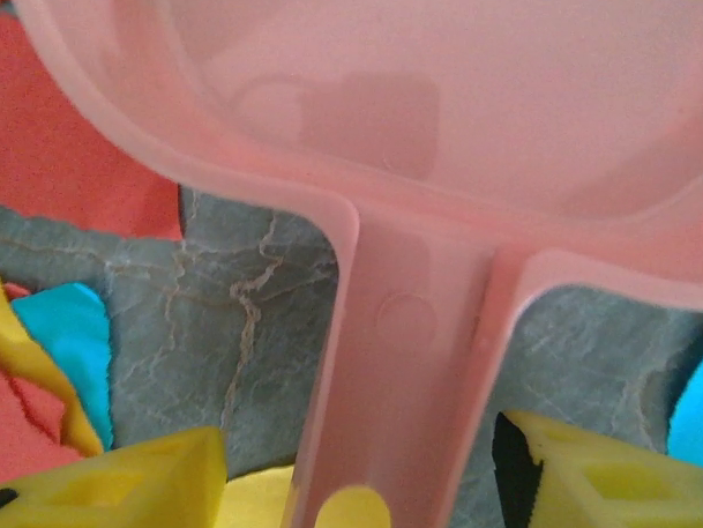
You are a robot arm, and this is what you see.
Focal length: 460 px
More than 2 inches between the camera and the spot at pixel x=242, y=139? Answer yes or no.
yes
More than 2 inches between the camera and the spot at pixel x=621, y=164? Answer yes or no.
yes
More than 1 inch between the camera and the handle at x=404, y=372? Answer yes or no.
yes
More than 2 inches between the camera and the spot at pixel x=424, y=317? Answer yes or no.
yes
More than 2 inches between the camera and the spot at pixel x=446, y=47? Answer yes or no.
yes
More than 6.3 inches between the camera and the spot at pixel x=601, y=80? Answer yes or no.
no
